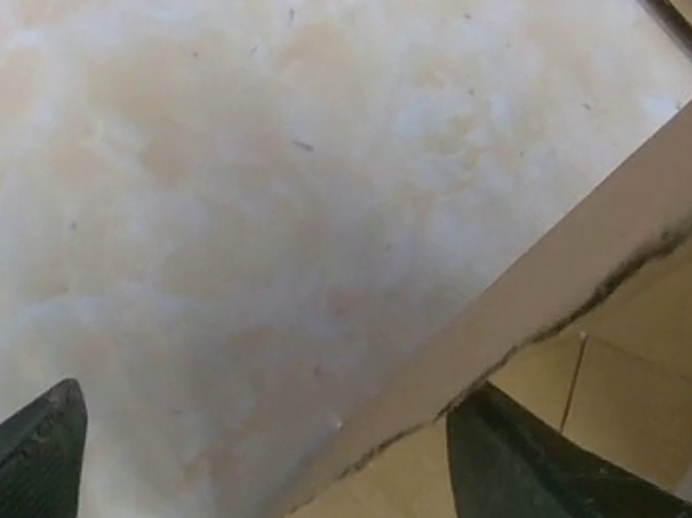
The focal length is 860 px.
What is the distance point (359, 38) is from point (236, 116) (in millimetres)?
54

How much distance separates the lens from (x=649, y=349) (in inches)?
10.76

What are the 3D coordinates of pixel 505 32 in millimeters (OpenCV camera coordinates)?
(55, -78, 307)

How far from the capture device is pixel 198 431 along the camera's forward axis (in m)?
0.22

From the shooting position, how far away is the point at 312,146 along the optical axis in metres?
0.26

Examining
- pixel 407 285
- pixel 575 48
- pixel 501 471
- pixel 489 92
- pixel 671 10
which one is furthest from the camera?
pixel 671 10

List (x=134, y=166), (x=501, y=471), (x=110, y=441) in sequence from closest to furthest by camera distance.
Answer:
(x=501, y=471), (x=110, y=441), (x=134, y=166)

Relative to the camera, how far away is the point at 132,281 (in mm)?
227

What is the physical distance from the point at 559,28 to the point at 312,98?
0.11m

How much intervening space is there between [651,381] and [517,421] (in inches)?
6.77

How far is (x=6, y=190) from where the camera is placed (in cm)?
21.9

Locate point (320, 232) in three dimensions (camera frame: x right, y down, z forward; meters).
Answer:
(-0.008, -0.008, 0.255)

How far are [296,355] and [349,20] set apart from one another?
11.2 cm

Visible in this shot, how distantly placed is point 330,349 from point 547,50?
0.465ft

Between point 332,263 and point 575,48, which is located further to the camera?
point 575,48

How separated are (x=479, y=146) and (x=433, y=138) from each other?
0.057ft

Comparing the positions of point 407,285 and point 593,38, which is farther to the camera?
point 593,38

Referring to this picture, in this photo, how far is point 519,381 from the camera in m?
0.27

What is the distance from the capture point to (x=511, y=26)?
1.015 feet

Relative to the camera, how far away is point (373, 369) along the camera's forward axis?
0.823 ft

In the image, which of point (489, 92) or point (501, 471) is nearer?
point (501, 471)

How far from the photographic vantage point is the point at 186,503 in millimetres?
218

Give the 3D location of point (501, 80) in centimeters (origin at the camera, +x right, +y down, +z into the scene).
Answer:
(5.2, -6.1, 30.1)
